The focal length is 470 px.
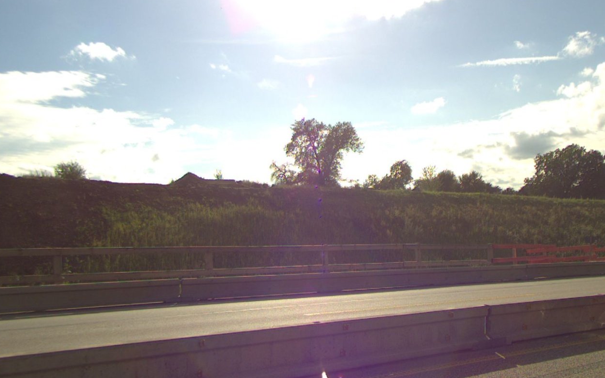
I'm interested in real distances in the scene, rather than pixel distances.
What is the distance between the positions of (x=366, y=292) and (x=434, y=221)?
5028cm

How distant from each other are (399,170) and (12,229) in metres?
54.7

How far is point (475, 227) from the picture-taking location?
6072cm

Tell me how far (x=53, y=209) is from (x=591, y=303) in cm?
4374

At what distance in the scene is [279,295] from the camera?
1124cm

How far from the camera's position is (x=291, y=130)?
78967 millimetres

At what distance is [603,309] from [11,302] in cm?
1015

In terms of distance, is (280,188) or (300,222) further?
(280,188)

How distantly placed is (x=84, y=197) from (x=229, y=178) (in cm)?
1631

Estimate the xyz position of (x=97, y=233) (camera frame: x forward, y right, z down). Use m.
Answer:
(39.80, -16.90, 3.55)

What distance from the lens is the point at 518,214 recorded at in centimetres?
6917

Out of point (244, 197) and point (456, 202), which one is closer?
point (244, 197)

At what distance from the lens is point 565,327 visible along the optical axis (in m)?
6.49

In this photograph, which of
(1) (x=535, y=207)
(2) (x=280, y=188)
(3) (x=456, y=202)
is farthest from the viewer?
(1) (x=535, y=207)

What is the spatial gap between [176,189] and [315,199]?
15.7 m

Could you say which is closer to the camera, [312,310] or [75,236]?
[312,310]

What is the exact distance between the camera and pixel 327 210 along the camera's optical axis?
178ft

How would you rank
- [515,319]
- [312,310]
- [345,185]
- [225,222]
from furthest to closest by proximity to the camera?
[345,185], [225,222], [312,310], [515,319]

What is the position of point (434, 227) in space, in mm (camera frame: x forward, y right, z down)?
(57868, 16311, 4597)

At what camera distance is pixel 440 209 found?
62.0 meters

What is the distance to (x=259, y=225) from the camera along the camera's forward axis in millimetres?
47377

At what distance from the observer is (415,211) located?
5987 cm

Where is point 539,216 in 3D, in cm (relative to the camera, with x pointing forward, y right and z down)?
(7056, 3598, 404)
